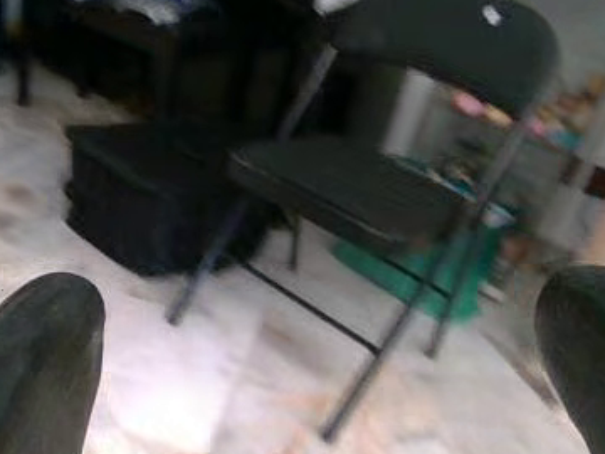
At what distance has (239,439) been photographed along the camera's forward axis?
43.91 inches

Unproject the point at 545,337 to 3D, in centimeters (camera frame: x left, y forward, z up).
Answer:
(-3.6, 10.5, -1.7)

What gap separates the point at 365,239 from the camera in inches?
42.09

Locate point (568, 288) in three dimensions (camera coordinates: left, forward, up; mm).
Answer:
(-37, 100, -9)

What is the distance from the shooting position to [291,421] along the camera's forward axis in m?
1.19

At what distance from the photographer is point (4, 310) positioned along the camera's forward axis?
0.08m

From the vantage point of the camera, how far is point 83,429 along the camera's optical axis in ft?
0.31

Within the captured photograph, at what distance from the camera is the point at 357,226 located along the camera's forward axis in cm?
107.2

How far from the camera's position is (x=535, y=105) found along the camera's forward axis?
121.1cm

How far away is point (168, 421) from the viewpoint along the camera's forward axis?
1.11 metres

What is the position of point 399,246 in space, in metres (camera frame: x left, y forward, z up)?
(-0.143, 1.052, -0.031)

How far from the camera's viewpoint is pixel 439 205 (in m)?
1.21

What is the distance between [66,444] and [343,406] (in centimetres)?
111.8
